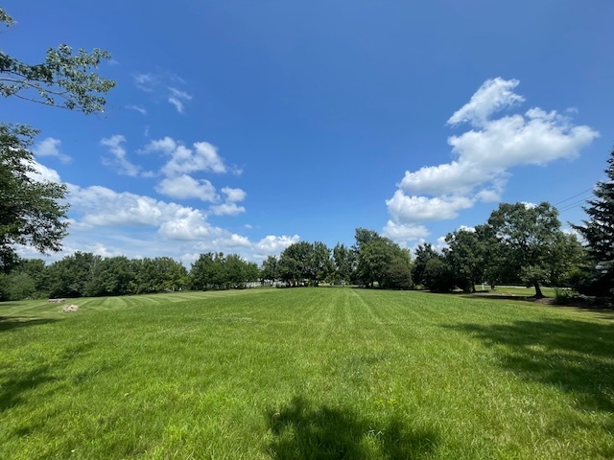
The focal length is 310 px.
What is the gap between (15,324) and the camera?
15211mm

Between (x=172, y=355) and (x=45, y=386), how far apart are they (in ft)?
7.97

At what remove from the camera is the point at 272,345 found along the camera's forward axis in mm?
8656

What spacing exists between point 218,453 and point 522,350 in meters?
8.23

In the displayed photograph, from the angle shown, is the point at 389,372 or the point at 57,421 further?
the point at 389,372

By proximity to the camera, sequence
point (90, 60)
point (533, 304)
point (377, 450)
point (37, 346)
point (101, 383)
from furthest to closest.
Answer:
point (533, 304), point (37, 346), point (90, 60), point (101, 383), point (377, 450)

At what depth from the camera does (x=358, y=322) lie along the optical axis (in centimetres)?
1425

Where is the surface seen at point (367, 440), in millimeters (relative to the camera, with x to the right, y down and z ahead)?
(690, 2386, 3508)

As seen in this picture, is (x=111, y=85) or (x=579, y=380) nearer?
(x=579, y=380)

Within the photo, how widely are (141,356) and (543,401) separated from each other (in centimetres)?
782

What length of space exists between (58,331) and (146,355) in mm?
6987

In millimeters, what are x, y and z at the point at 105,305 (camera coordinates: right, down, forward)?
(-26560, 9905, 40719)

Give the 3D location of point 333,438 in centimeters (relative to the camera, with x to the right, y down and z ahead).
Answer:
(30, 240, 357)

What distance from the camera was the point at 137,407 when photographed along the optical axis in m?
4.42

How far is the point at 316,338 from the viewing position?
9883 mm

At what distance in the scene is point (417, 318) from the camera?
50.7 feet

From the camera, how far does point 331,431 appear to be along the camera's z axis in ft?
12.2

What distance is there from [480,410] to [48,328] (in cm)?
1551

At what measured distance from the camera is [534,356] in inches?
298

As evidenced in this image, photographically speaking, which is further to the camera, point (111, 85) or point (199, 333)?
point (199, 333)

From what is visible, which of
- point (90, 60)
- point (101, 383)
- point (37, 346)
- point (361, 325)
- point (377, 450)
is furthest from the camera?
point (361, 325)

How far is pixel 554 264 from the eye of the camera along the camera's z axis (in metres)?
37.2

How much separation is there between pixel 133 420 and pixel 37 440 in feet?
3.19
